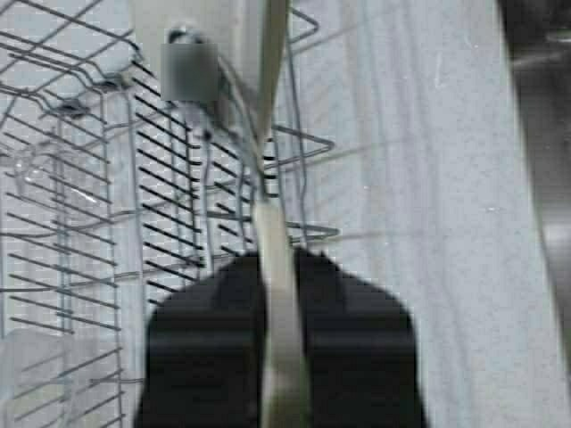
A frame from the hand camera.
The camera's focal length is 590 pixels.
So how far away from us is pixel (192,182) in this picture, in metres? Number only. 0.567
